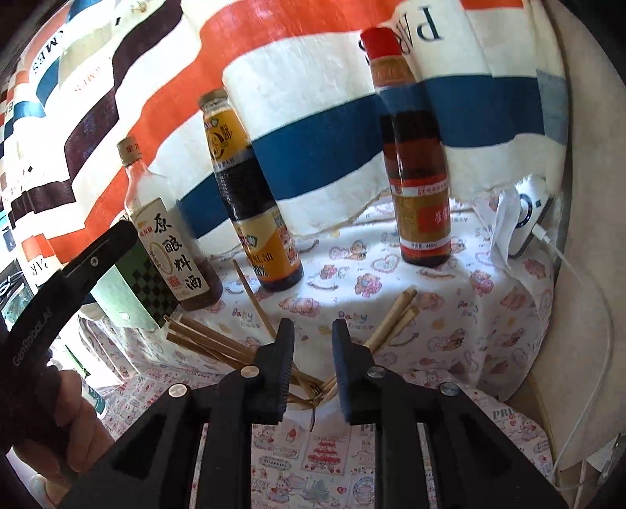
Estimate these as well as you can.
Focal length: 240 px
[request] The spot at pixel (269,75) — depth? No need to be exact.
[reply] 150 millimeters
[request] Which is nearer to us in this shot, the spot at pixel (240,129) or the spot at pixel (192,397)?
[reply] the spot at pixel (192,397)
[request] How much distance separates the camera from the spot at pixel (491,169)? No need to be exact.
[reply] 158 millimeters
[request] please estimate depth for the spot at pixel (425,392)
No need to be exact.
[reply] 68 millimeters
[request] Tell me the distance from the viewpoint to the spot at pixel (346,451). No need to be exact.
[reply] 221 millimeters
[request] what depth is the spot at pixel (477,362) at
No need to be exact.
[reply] 231 millimeters
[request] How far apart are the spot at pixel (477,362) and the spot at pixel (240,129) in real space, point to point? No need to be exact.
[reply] 381 millimeters
